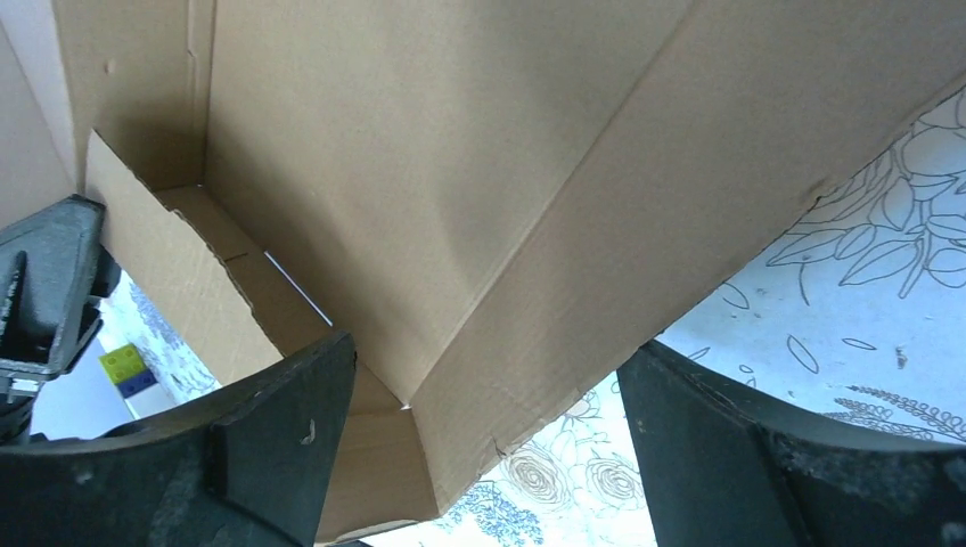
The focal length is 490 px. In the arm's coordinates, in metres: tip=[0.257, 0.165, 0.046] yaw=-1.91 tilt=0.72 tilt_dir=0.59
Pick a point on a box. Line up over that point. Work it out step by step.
Box: pixel (508, 170)
Spot straight below the gripper: (526, 306)
Error right in the picture: about -0.016 m
Error up in the picture: about 0.042 m
Picture right, in the arm's axes = (cos(yaw), sin(yaw)) = (cos(-1.91), sin(-1.91)) = (-0.333, -0.943)
Picture up, in the arm's axes = (-sin(yaw), cos(yaw)) = (0.943, -0.333)
Move = error right * picture right + error up * picture up = -0.016 * (-0.333, -0.943) + 0.042 * (0.943, -0.333) = (0.045, 0.001) m
New position = tip + move = (0.257, 0.165) + (0.045, 0.001) = (0.302, 0.166) m
Length of the move = sqrt(0.045^2 + 0.001^2) = 0.045 m
Lined up before moving (within 0.02 m)? 0.045 >= 0.02, so no
